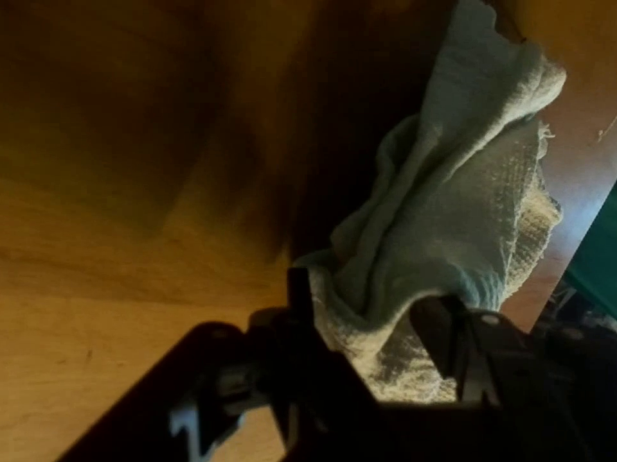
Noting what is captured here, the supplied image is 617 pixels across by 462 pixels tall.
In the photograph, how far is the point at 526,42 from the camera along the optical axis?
0.182m

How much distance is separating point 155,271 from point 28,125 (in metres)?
0.055

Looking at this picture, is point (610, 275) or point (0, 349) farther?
point (610, 275)

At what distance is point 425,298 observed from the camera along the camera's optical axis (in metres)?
0.155

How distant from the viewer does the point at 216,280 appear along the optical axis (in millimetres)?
158

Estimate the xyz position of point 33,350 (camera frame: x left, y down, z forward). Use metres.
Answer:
(0.074, 0.032, 0.122)

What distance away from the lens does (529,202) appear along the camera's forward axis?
0.921 feet

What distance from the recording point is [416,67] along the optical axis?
0.186 meters

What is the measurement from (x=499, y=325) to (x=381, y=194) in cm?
5.8

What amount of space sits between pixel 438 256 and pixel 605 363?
0.183 ft

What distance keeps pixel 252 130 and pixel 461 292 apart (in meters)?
0.083

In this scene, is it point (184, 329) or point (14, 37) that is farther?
point (184, 329)

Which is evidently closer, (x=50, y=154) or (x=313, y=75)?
(x=50, y=154)

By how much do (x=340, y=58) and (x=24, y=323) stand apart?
123mm

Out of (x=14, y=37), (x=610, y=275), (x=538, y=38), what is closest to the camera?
(x=14, y=37)

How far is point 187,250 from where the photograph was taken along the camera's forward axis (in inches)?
5.69

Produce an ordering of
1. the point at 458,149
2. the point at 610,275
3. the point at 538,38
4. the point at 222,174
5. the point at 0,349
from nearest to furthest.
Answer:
the point at 0,349 → the point at 222,174 → the point at 458,149 → the point at 538,38 → the point at 610,275

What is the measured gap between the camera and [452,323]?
0.137 meters

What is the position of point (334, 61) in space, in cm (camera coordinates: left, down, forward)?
(-0.8, -5.5, 15.5)

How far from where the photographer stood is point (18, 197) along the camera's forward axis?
104mm

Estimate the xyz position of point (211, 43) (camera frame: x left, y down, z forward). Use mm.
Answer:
(26, -49, 122)

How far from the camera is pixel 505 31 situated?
219mm

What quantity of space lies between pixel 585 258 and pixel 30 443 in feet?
8.434
